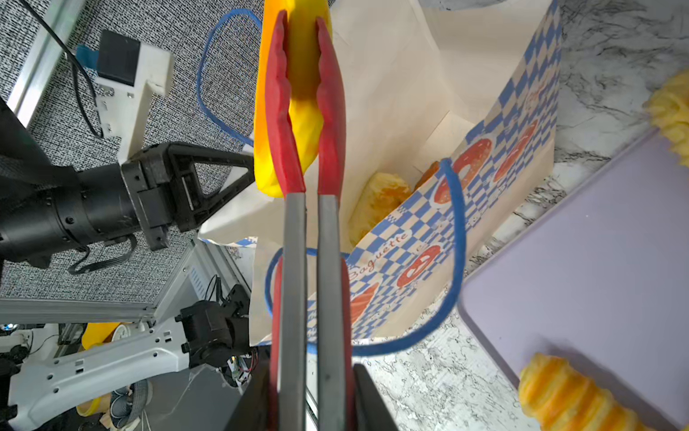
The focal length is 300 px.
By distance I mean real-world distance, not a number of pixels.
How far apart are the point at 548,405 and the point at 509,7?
1.043 ft

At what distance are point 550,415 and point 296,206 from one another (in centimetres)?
33.9

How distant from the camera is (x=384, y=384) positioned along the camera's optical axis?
0.430 meters

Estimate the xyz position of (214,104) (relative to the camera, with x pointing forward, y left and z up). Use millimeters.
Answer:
(608, 278, 222)

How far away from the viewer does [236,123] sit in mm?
663

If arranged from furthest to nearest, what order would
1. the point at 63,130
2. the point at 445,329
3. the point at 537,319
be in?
the point at 63,130, the point at 445,329, the point at 537,319

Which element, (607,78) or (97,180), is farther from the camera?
(607,78)

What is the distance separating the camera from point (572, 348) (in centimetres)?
34.4

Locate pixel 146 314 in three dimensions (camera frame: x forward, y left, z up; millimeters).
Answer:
(758, 533, -249)

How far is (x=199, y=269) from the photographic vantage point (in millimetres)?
698

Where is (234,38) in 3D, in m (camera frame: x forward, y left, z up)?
(0.569, 0.221, 0.328)

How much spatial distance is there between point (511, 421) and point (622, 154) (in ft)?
0.974

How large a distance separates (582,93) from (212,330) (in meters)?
0.579

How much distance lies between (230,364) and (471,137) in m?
0.590

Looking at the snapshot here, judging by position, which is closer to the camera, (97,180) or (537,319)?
(97,180)

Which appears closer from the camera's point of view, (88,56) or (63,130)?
(88,56)

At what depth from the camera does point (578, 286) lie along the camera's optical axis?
0.353m

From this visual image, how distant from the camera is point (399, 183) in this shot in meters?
0.355

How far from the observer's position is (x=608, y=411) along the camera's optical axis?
0.964 feet

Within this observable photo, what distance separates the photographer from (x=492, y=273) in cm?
39.3

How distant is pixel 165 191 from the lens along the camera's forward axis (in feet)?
0.710

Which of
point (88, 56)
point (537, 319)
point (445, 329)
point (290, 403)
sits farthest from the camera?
point (445, 329)

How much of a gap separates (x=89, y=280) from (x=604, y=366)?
0.883 m
